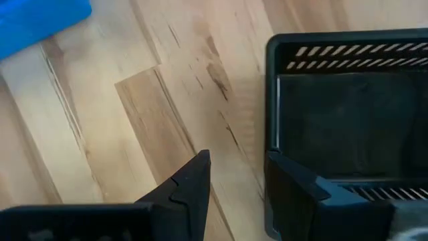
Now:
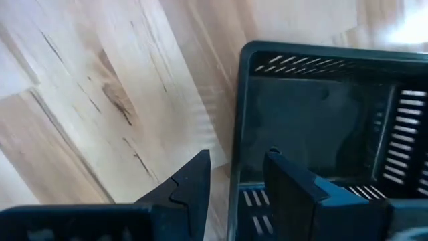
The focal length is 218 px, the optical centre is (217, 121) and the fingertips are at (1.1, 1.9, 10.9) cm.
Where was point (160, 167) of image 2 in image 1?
[248, 142]
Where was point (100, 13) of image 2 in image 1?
[212, 7]
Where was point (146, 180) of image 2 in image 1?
[235, 152]
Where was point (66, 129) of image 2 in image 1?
[175, 102]
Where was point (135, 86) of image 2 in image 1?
[233, 66]
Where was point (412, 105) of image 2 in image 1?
out of view
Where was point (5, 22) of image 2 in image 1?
[143, 14]
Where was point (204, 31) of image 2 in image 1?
[296, 19]
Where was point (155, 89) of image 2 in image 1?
[250, 68]
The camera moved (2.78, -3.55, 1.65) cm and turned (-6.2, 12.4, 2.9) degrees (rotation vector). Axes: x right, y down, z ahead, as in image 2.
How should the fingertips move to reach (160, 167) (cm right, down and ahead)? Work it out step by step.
In image 1: (248, 142)
Lens distortion: small
Corrected for the turn = (248, 142) rotated by (6.2, -12.4, -2.9) degrees = (201, 118)
Parallax in y = 118 − 167 = -49 px
Pixels from centre = 118 − 121 = -3 px
Depth = (focal length × move down − pixels from centre × move ahead) ÷ parallax = (218 × (-3.55) − (-3) × 1.65) ÷ (-49) = (-773.9 − (-4.95)) ÷ (-49) = -768.95 ÷ (-49) = 15.7 cm
Right of the camera = (x − centre x) × depth ÷ focal length = (160 − 217) × 15.7 ÷ 218 = -4.1 cm
Down from the camera = (y − centre y) × depth ÷ focal length = (167 − 121) × 15.7 ÷ 218 = 3.3 cm
Offset = (right, down, depth) − fingertips = (-4.1, 3.3, 15.7) − (1.1, 1.9, 10.9) = (-5.2, 1.4, 4.8) cm
Would the fingertips close on that exact spot? no
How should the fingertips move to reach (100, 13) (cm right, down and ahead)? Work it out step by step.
In image 1: (212, 7)
Lens distortion: small
Corrected for the turn = (212, 7) rotated by (6.2, -12.4, -2.9) degrees = (155, -28)
Parallax in x = 155 − 100 = 55 px
Pixels from centre = 155 − 217 = -62 px
Depth = (focal length × move right − pixels from centre × move ahead) ÷ parallax = (218 × 2.78 − (-62) × 1.65) ÷ 55 = (606.04 − (-102.3)) ÷ 55 = 708.34 ÷ 55 = 12.9 cm
Right of the camera = (x − centre x) × depth ÷ focal length = (100 − 217) × 12.9 ÷ 218 = -6.9 cm
Down from the camera = (y − centre y) × depth ÷ focal length = (13 − 121) × 12.9 ÷ 218 = -6.4 cm
Offset = (right, down, depth) − fingertips = (-6.9, -6.4, 12.9) − (1.1, 1.9, 10.9) = (-8.0, -8.3, 2.0) cm
Would the fingertips close on that exact spot? no
